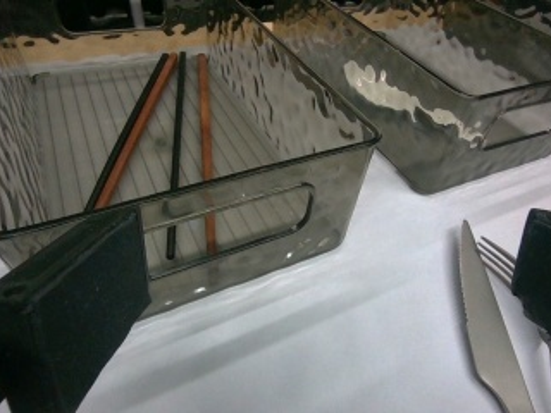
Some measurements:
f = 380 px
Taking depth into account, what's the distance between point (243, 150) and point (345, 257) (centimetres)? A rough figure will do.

11 centimetres

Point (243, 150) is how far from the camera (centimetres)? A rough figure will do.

27 centimetres

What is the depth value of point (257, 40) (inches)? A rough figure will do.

10 inches

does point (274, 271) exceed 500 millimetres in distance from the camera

No

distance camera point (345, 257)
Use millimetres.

213 millimetres

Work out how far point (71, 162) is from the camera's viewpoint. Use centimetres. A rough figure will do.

25 centimetres

